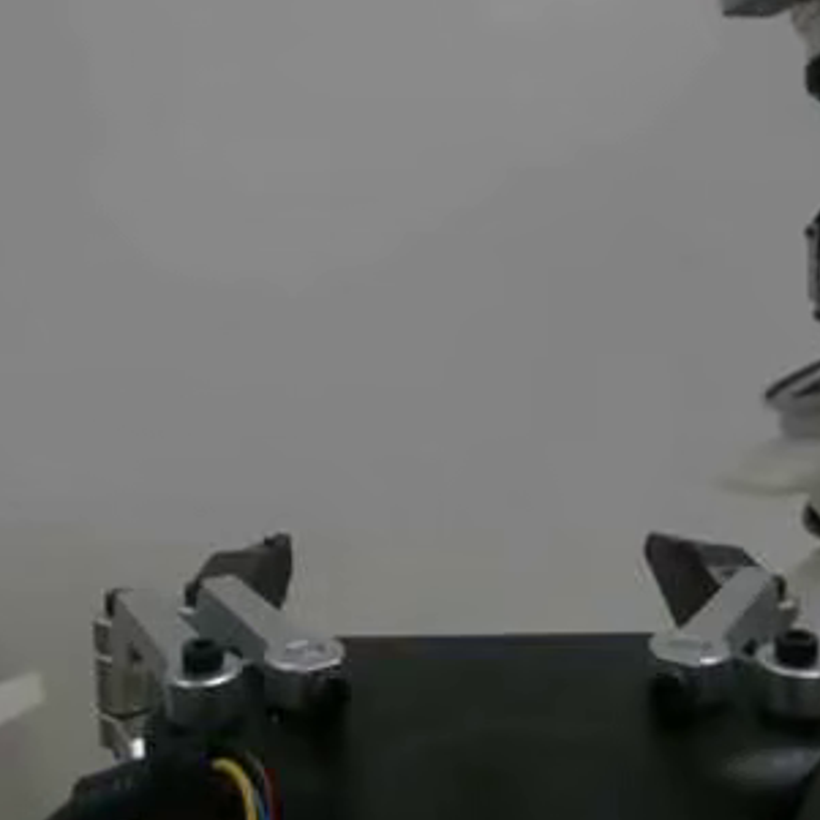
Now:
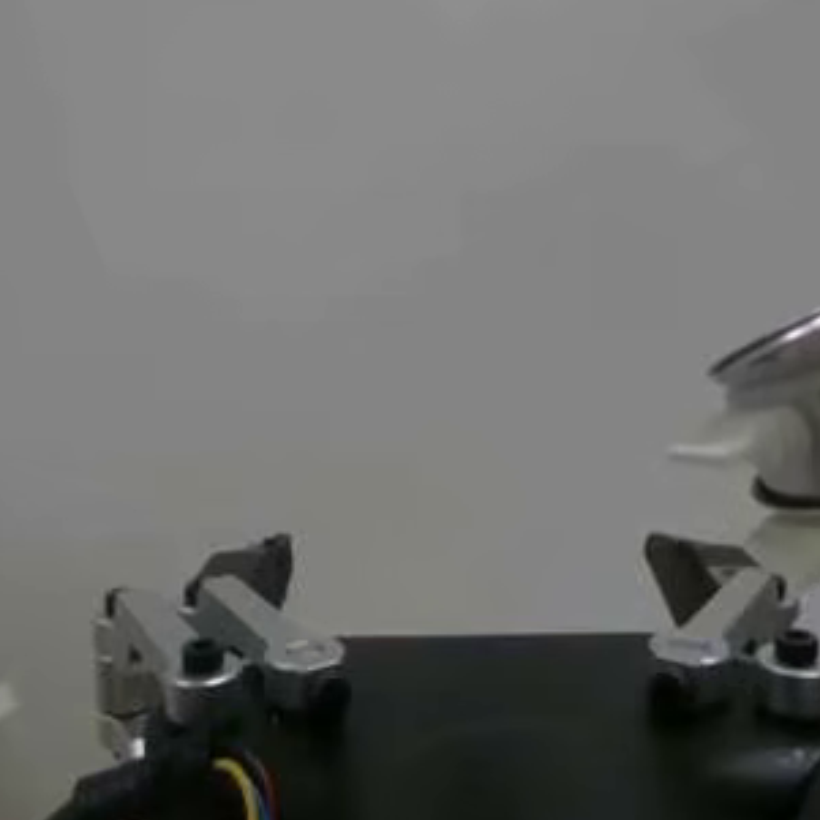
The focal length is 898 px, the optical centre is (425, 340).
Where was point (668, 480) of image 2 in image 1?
[706, 504]
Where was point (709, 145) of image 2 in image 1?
[764, 166]
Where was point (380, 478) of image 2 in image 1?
[414, 486]
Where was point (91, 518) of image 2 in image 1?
[123, 512]
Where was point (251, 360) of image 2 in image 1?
[291, 362]
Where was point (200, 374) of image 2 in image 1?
[239, 373]
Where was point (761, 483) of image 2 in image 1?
[813, 513]
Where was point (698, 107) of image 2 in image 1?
[754, 127]
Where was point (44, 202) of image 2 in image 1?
[93, 195]
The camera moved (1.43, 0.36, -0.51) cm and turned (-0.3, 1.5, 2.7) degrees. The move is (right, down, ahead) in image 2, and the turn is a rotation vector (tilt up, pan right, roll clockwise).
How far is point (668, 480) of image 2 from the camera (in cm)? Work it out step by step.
In image 1: (706, 504)
Lens distortion: small
With the camera's turn undone = (706, 504) rotated by (0.3, -1.5, -2.7) degrees = (687, 485)
Disparity in x = 687 − 668 = 19 px
Pixels from centre = 687 − 425 = 262 px
Depth = (focal length × move right − pixels from centre × move ahead) / disparity = (898 × 1.43 − 262 × (-0.51)) / 19 = (1284.14 − (-133.62)) / 19 = 1417.76 / 19 = 74.6 cm
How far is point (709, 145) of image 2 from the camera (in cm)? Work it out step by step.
In image 1: (764, 166)
Lens distortion: small
With the camera's turn undone = (764, 166) rotated by (0.3, -1.5, -2.7) degrees = (729, 148)
Disparity in x = 729 − 709 = 20 px
Pixels from centre = 729 − 425 = 304 px
Depth = (focal length × move right − pixels from centre × move ahead) / disparity = (898 × 1.43 − 304 × (-0.51)) / 20 = (1284.14 − (-155.04)) / 20 = 1439.18 / 20 = 72.0 cm
